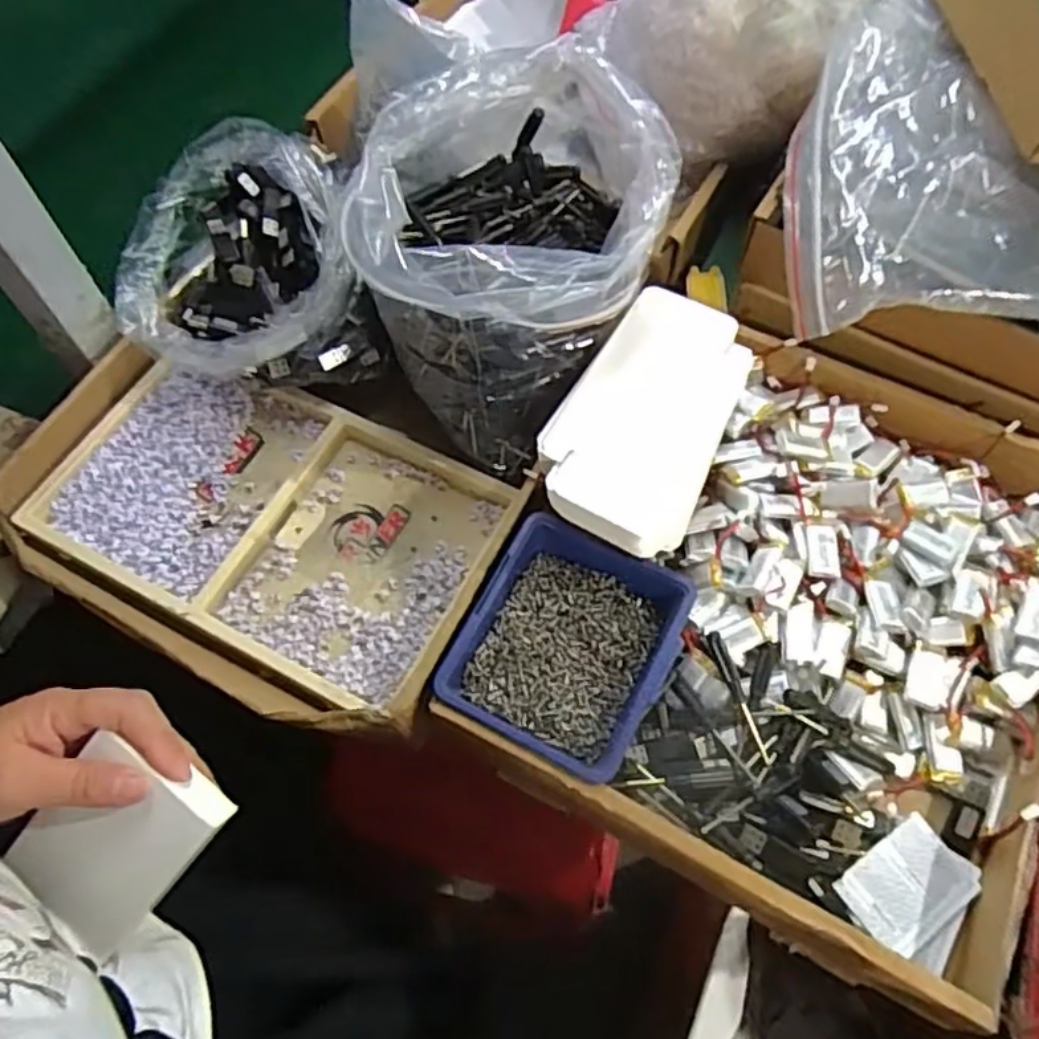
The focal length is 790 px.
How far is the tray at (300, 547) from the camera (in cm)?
58.5
